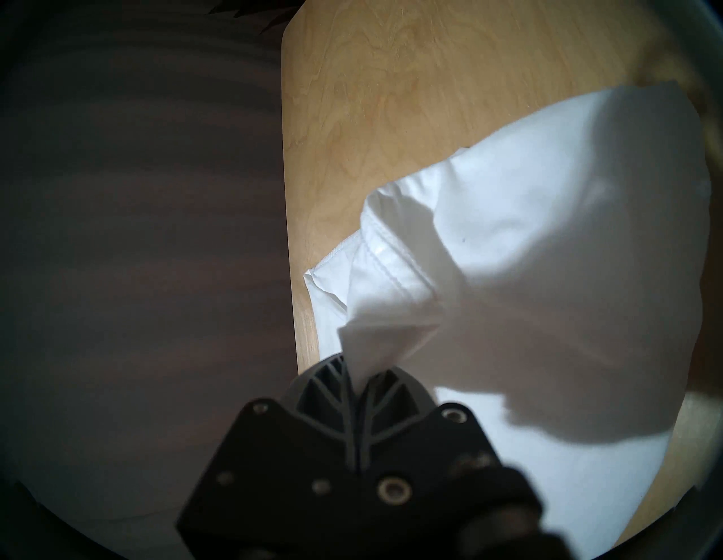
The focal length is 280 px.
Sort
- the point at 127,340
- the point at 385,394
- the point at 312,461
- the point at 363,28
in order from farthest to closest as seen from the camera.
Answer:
the point at 127,340
the point at 363,28
the point at 385,394
the point at 312,461

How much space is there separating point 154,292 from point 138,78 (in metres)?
0.571

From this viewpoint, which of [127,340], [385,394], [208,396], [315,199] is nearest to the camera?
[385,394]

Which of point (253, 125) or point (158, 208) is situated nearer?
point (158, 208)

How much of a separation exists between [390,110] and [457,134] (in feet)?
0.210

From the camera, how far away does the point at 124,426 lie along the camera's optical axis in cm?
61.1

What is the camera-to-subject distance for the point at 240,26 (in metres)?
0.699

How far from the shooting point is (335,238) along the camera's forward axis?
26.3cm

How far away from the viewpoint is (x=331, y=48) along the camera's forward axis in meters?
0.238

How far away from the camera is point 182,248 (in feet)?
2.254

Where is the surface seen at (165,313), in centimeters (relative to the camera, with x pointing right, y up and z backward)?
(-50.5, -9.5, -67.2)

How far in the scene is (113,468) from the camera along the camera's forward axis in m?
0.583

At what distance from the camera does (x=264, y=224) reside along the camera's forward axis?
0.822 meters

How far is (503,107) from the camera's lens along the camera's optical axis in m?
0.127

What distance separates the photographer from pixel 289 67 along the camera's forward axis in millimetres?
312

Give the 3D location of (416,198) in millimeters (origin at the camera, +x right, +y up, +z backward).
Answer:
(35, 47, -163)

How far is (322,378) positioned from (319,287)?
0.567 feet

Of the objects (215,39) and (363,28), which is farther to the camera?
(215,39)

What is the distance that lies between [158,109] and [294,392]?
867 millimetres

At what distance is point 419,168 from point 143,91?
2.741 feet

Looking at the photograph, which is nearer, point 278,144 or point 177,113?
point 177,113

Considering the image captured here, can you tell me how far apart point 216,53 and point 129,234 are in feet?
1.871

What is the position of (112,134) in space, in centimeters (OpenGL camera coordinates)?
(-61.0, 35.5, -55.5)
